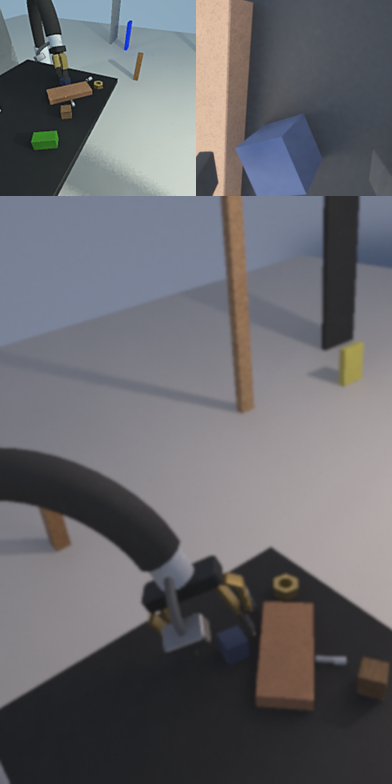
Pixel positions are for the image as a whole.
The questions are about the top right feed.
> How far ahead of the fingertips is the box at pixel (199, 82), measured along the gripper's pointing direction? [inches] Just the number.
1.5
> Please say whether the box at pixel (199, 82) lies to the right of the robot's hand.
No
